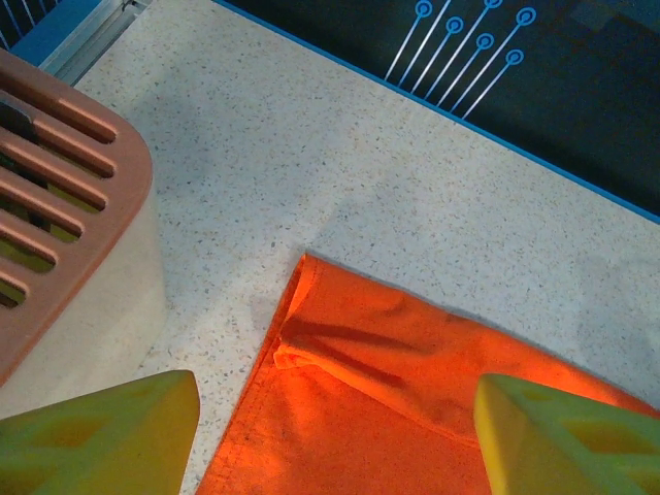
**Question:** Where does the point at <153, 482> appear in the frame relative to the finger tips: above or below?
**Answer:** below

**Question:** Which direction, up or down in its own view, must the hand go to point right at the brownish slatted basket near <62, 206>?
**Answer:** up

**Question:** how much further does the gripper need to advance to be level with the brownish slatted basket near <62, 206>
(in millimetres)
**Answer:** roughly 48mm

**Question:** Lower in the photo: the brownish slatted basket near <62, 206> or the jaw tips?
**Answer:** the jaw tips

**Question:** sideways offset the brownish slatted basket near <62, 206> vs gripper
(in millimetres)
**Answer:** left 86mm

